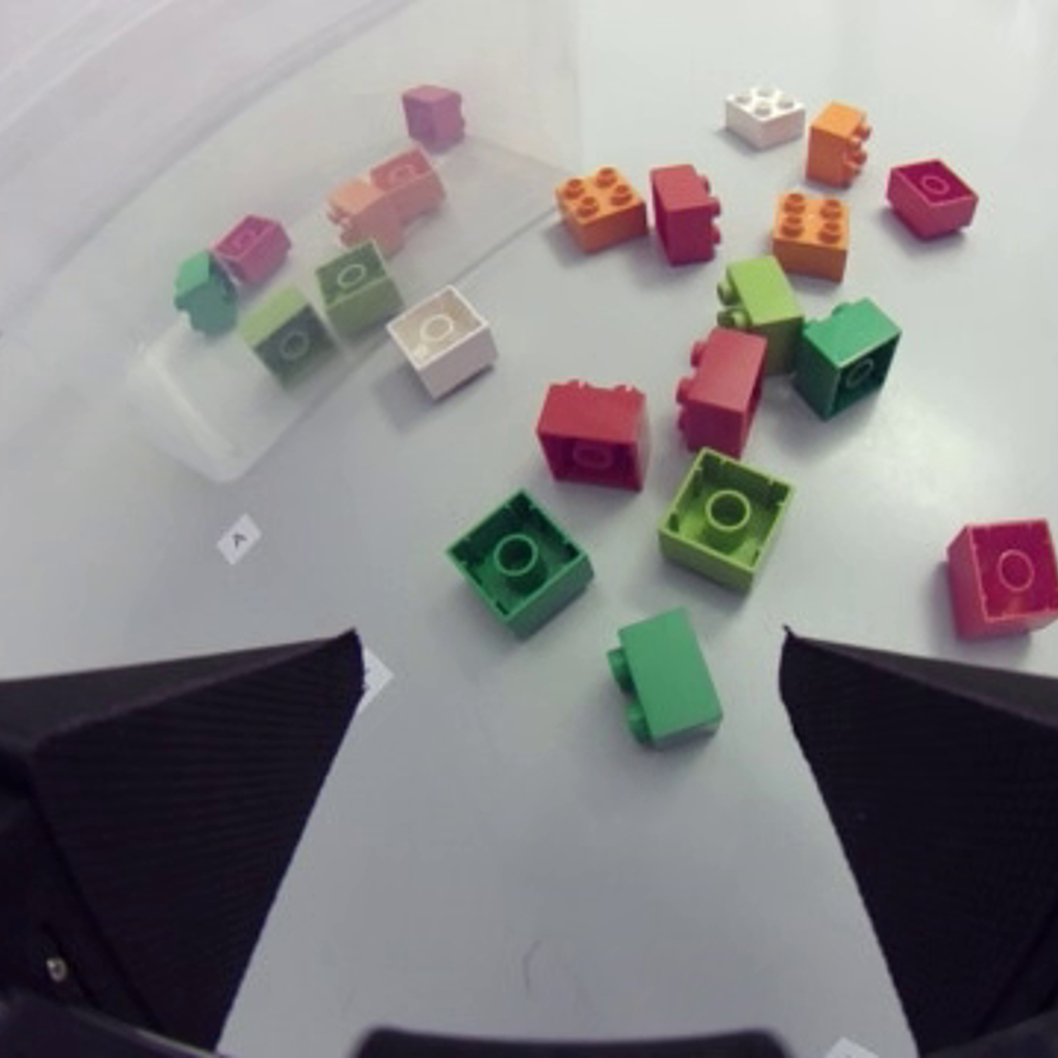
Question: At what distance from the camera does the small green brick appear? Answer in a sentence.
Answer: The small green brick appears at a camera distance of 0.164 meters.

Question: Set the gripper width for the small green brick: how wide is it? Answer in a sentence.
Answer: Measured across, the small green brick comes to 0.023 meters.

